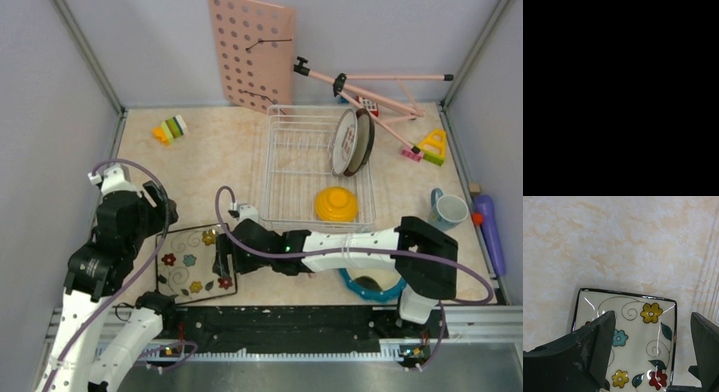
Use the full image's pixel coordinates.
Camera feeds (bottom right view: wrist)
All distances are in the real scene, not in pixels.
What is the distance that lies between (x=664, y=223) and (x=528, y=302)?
34.2 cm

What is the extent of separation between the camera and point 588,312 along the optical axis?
1.195ft

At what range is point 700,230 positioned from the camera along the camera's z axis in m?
0.44

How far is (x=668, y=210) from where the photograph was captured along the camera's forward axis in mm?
432

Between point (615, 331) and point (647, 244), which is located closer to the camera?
point (615, 331)

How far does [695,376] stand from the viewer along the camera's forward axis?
1.018 feet

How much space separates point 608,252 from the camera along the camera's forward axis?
1.299 feet

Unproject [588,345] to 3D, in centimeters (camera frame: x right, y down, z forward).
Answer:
(-1.6, 2.6, 9.3)

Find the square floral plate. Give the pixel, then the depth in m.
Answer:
[639,331], 0.378 m

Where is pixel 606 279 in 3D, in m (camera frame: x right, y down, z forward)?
(-0.028, -0.030, 0.388)

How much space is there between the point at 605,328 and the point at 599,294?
253 millimetres

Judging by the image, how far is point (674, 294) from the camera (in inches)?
16.04

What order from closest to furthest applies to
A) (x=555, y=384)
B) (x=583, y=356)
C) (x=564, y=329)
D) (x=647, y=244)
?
(x=555, y=384)
(x=583, y=356)
(x=564, y=329)
(x=647, y=244)

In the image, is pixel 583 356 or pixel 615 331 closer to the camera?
pixel 583 356

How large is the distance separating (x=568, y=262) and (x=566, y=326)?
0.13 meters

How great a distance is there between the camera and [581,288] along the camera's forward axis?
1.241 ft

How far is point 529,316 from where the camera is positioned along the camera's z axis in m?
0.36

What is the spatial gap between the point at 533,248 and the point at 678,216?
339mm
